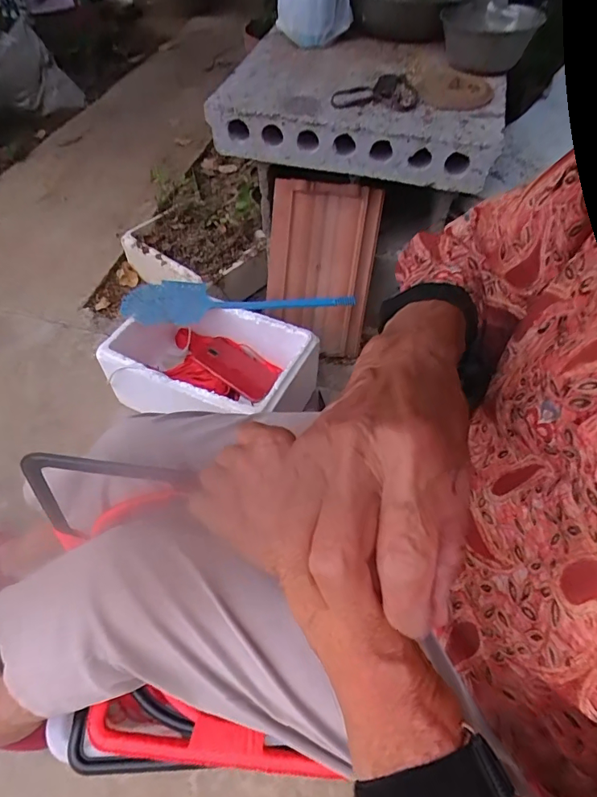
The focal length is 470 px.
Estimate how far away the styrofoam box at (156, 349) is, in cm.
87.3
